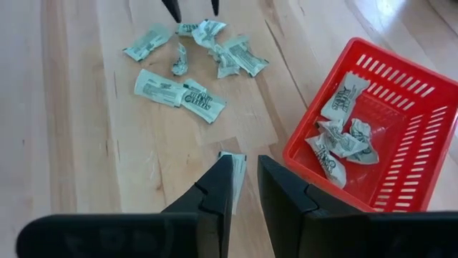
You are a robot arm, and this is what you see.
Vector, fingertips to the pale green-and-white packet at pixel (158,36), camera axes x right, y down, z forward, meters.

(-0.103, -0.140, 0.199)

